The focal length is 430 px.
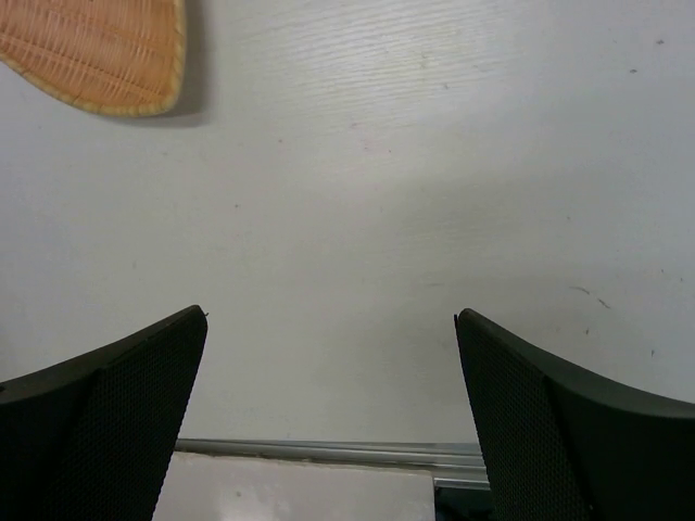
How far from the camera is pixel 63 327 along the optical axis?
467 millimetres

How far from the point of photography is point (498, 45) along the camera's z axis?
305 millimetres

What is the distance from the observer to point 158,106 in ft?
1.077

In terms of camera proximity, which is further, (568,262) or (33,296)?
(33,296)

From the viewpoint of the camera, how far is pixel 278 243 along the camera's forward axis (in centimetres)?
38.3

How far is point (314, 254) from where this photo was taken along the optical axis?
1.239 ft

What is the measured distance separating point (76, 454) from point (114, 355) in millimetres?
23

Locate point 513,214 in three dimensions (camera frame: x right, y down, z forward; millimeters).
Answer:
(131, -42, 331)

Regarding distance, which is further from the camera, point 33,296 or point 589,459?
point 33,296

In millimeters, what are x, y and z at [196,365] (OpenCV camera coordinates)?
(-51, 33, 145)

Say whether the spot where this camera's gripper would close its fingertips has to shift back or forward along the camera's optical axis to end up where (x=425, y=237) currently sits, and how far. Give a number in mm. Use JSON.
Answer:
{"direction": "forward", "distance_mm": 202}

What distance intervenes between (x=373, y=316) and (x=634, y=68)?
0.268 metres

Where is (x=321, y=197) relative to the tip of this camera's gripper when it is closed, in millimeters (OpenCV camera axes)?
(-14, -77, 214)

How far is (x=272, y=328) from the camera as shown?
0.407 metres

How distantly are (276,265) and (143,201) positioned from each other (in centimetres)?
14.4

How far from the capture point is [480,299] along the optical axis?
0.353 meters

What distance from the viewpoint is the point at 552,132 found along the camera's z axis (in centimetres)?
31.0

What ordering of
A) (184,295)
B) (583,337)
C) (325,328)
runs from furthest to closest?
(184,295)
(325,328)
(583,337)

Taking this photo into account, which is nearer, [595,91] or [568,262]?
[595,91]

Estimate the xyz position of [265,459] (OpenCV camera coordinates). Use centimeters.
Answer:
(-8.5, 20.3, 44.7)

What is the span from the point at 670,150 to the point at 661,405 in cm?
31.1

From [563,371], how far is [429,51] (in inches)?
11.56

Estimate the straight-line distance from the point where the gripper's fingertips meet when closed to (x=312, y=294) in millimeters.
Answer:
240

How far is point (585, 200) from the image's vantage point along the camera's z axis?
31.6cm

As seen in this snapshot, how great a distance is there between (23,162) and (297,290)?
12.17 inches

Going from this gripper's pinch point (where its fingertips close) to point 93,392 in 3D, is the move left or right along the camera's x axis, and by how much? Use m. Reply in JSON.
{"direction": "left", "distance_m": 0.046}

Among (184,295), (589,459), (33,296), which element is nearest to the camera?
(589,459)
